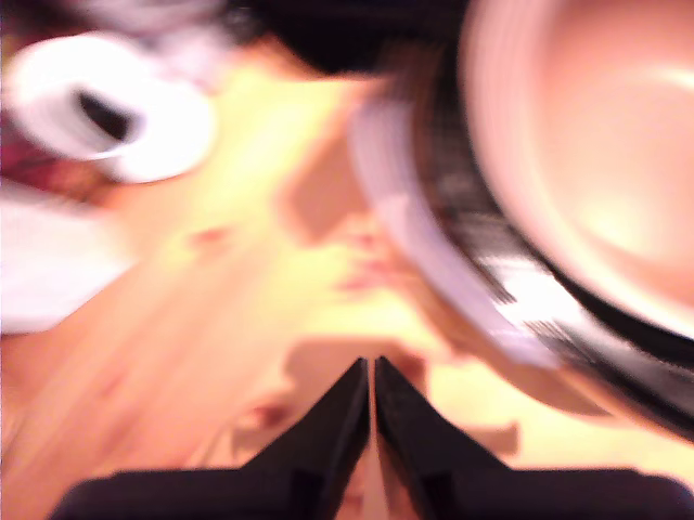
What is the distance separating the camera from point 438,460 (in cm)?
8.0

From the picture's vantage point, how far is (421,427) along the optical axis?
0.302ft

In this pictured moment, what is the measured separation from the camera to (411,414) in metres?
0.097

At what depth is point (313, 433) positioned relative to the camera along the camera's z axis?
91 mm

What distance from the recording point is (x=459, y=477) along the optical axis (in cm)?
5.6

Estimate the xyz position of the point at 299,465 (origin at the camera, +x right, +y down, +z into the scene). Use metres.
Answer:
(-0.008, 0.034, 0.080)

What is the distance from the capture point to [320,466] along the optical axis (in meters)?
0.080

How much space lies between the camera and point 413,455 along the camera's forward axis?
0.272 feet

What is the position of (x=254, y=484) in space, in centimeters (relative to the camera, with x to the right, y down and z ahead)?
(-1.1, 2.6, 5.7)

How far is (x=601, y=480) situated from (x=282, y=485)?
0.036 metres

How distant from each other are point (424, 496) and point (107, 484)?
0.042 m

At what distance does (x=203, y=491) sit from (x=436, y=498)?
29 mm

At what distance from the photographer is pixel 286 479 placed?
0.057 metres

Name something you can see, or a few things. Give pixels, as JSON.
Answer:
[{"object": "pot", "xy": [586, 163]}]
